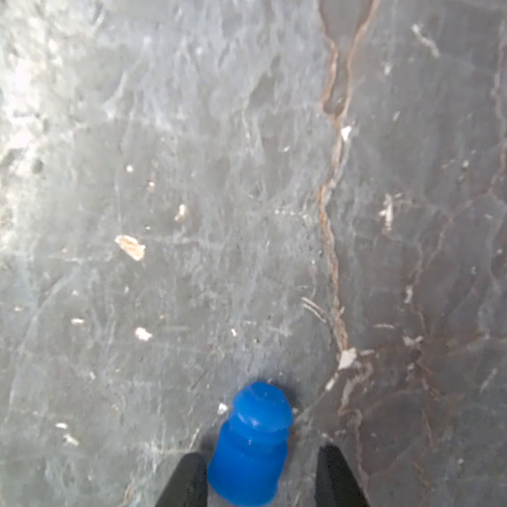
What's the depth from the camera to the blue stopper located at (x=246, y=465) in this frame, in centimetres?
~9.3 cm
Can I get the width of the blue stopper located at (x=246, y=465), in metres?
~0.016 m
